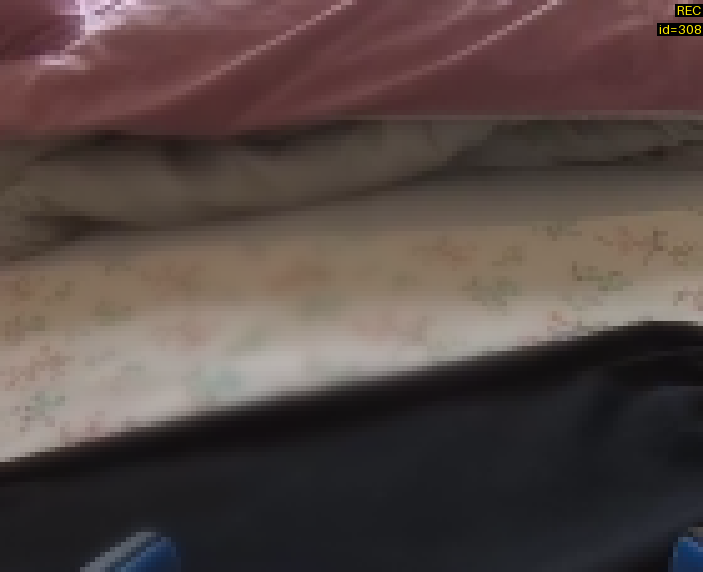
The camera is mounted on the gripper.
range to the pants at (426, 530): 14.8 inches
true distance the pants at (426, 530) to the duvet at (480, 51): 17.6 inches
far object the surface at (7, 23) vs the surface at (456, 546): The surface at (7, 23)
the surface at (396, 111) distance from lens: 27.5 inches
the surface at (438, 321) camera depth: 21.8 inches
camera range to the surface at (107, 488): 17.3 inches
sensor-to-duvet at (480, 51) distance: 26.7 inches
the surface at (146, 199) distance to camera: 28.8 inches
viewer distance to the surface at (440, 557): 14.2 inches
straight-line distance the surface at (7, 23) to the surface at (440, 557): 27.7 inches
